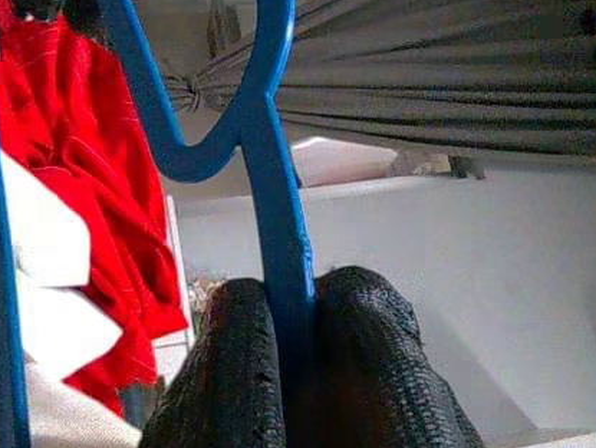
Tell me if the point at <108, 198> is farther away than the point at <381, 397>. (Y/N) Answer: Y
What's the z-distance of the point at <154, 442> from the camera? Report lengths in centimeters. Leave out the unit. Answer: 6.2
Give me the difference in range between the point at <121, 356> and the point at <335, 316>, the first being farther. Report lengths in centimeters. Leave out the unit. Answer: 29.5
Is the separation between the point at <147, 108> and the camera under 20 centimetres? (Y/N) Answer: Y
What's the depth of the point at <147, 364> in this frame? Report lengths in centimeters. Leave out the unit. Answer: 39.2
